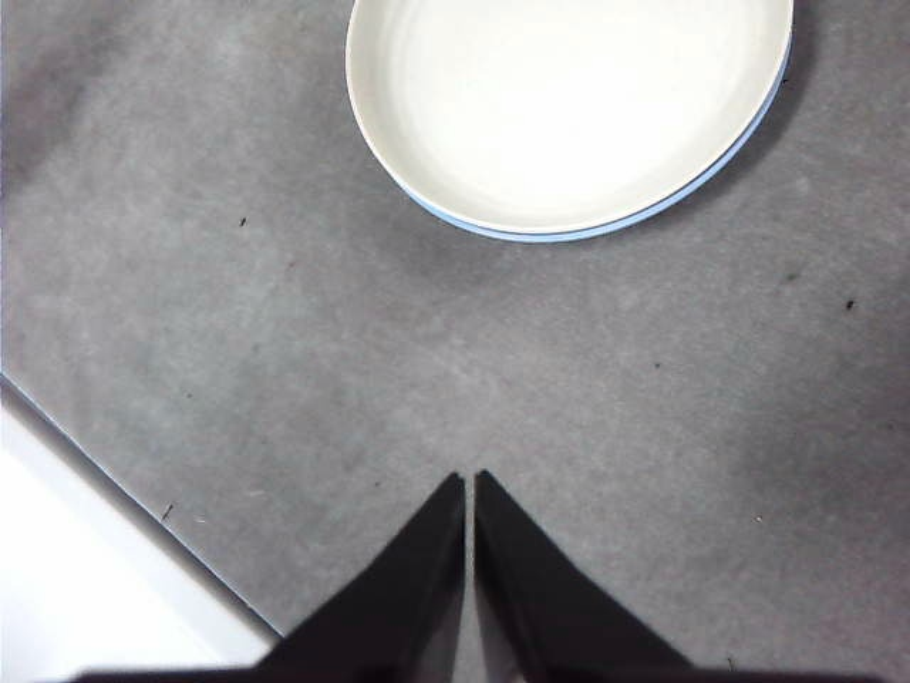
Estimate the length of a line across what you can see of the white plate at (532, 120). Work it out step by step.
True size ≈ 17.9 cm
Edges: (357, 120), (758, 120)
Apparent size = 758 - 357 = 401 px
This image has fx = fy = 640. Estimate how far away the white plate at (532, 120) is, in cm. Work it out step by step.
Depth = focal length × true size / apparent size = 640 × 17.9 / 401 = 28.6 cm
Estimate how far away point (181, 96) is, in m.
0.393
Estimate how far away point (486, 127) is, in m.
0.318
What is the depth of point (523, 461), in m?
0.281
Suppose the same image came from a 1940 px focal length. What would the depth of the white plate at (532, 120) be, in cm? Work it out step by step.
Depth = focal length × true size / apparent size = 1940 × 17.9 / 401 = 86.6 cm
